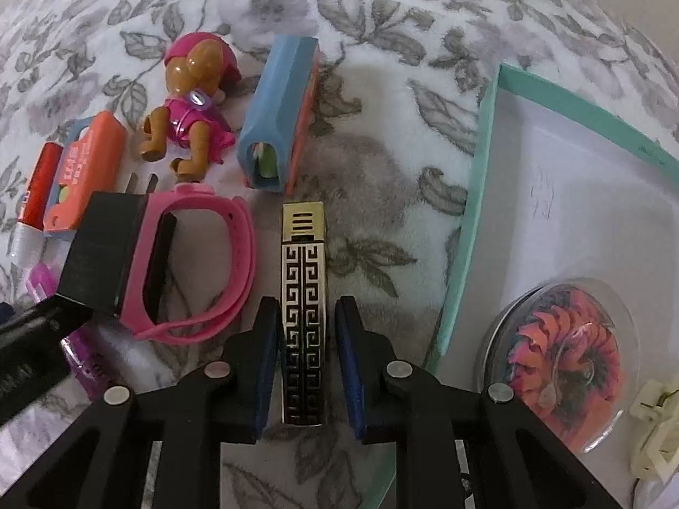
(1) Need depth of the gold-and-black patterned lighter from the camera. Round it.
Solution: 11 centimetres.
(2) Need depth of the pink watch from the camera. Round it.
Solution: 14 centimetres.
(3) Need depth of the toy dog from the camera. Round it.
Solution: 14 centimetres.
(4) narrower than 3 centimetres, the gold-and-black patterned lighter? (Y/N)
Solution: Y.
